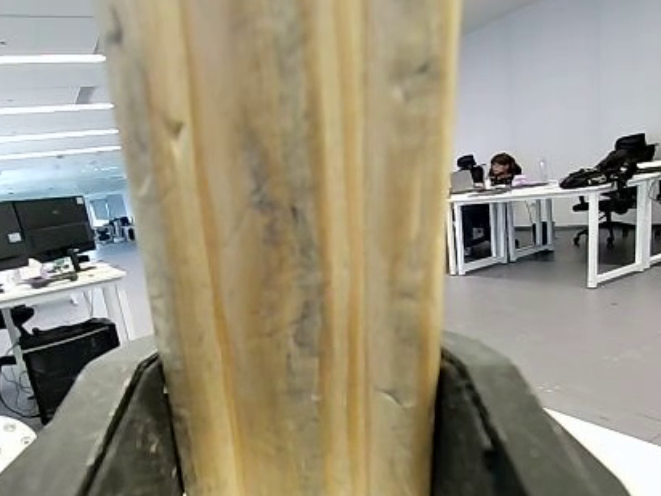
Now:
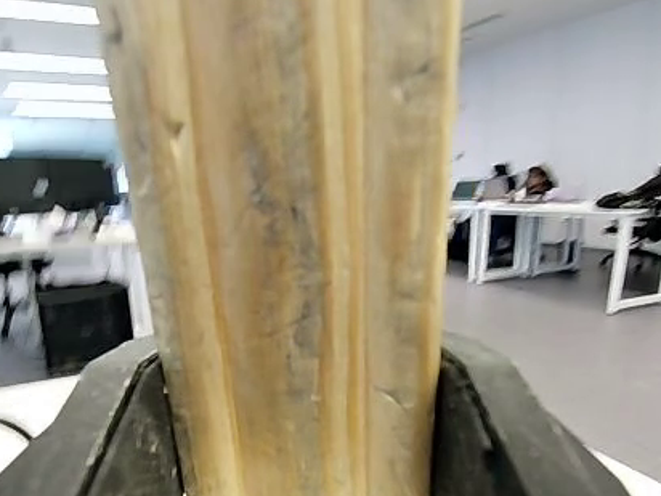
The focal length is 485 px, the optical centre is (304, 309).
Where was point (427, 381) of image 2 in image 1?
on the gripper
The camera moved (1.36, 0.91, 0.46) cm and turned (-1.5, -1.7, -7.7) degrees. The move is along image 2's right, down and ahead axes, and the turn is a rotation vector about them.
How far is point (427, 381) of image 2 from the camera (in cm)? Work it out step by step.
In image 1: it moves with the camera, so can't triangulate
Estimated depth ≈ 7.4 cm
